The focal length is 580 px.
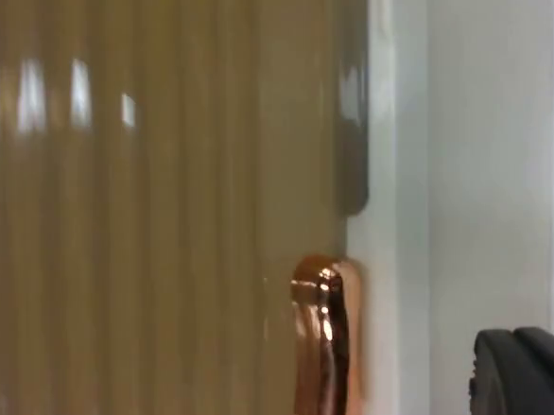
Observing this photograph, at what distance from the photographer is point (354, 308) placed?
13.9 centimetres

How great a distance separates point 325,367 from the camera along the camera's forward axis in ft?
0.455

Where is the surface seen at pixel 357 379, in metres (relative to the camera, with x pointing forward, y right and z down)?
(0.142, 0.020, 0.042)

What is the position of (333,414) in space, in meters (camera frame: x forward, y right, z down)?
(0.140, 0.014, 0.050)

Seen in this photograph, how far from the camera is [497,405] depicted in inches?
3.95

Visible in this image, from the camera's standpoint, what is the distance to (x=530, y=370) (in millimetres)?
97

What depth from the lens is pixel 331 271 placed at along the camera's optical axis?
0.136 m

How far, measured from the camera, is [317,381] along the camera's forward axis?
5.51 inches

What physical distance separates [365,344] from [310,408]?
0.021 m

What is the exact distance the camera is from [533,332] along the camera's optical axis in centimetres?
11.7

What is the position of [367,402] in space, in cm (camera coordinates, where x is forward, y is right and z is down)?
(14.4, 2.2, 4.8)

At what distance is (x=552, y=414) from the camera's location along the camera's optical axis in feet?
0.274

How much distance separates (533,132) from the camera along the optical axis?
20.1 cm
